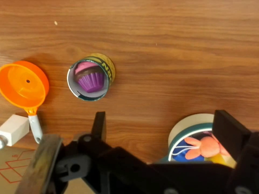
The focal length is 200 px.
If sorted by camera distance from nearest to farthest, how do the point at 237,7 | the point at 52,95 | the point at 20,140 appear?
the point at 237,7
the point at 52,95
the point at 20,140

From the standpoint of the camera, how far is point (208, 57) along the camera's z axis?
31.0 centimetres

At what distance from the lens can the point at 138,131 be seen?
1.239ft

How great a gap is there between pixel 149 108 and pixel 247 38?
0.604 feet

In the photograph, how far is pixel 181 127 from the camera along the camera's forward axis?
33.3cm

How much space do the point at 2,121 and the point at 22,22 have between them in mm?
216

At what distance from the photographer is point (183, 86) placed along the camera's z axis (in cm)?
33.3

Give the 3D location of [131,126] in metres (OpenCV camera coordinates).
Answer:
(0.003, 0.057, 0.376)

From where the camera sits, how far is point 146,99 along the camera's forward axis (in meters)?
0.351

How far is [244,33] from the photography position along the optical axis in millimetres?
291

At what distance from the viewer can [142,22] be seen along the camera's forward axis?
11.90 inches

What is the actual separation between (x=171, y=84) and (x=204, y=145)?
0.362 feet

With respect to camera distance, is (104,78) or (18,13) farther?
(18,13)

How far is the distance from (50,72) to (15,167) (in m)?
0.237

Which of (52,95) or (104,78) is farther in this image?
(52,95)

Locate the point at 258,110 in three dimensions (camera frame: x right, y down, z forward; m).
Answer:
(0.213, 0.023, 0.334)

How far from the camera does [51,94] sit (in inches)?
14.66

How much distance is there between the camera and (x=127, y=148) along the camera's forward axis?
0.397m

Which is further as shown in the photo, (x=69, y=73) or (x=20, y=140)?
(x=20, y=140)

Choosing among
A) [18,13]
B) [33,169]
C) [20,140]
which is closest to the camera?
[33,169]

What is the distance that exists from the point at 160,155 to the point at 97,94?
0.606 ft

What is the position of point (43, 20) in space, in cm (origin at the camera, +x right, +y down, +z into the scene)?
(-14.1, -12.6, 32.1)
